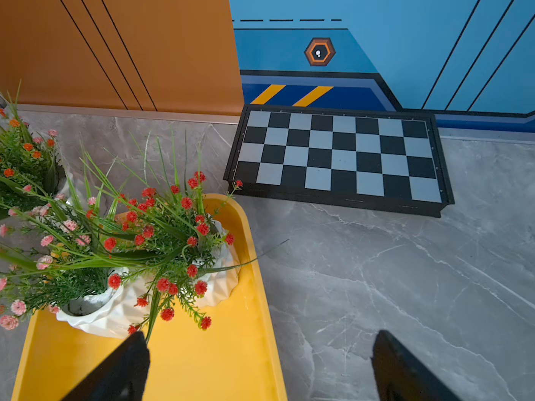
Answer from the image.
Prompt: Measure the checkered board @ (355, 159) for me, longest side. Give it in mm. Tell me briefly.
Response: Looks like 316 millimeters.

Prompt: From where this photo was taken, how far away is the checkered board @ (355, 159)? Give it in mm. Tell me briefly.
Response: The checkered board @ (355, 159) sits about 384 millimeters away.

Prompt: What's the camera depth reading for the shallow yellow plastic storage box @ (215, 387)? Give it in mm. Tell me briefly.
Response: It's about 284 millimeters away.

